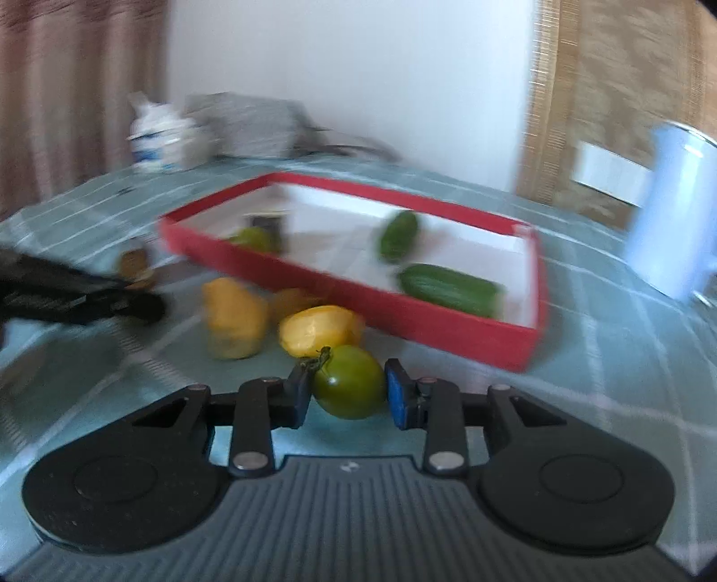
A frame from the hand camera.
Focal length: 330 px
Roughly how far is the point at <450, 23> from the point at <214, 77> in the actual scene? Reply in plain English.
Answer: Roughly 758 millimeters.
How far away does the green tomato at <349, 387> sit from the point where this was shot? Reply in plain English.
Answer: That's 120 millimeters.
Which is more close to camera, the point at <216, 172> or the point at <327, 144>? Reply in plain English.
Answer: The nearer one is the point at <216, 172>.
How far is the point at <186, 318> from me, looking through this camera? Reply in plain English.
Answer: Close to 209 millimeters.
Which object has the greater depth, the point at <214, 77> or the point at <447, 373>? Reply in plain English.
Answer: My answer is the point at <214, 77>.
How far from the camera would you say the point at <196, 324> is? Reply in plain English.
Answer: I'd say 205 millimeters.
